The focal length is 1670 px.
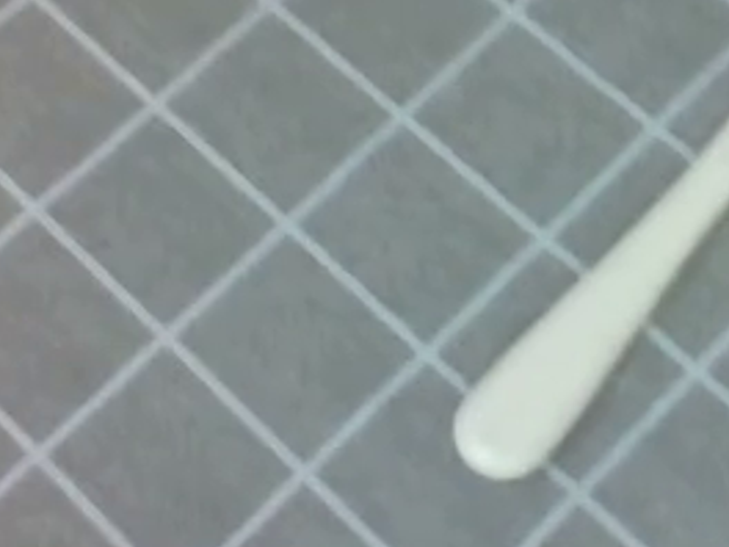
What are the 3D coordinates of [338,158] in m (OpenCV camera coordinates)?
(-0.006, -0.028, 0.411)

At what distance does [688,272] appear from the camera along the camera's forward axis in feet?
1.263

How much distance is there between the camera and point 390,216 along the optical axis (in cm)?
40.3

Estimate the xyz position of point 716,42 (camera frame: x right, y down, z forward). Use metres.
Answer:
(0.087, -0.057, 0.409)

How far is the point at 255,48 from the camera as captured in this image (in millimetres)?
428

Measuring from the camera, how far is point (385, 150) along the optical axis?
410 millimetres

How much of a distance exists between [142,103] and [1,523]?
0.108m

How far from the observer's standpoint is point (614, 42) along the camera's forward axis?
0.413m

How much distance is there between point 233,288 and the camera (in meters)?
0.403

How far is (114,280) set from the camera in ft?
1.341

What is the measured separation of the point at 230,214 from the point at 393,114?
4.7 centimetres

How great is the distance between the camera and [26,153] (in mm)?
427

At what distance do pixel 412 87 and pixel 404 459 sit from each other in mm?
96

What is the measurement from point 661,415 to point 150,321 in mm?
122

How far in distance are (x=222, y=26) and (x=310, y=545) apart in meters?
0.138

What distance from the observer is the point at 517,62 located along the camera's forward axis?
0.414 meters

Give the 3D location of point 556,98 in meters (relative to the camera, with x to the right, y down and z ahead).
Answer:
(0.047, -0.043, 0.408)

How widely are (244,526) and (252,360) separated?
0.128 ft
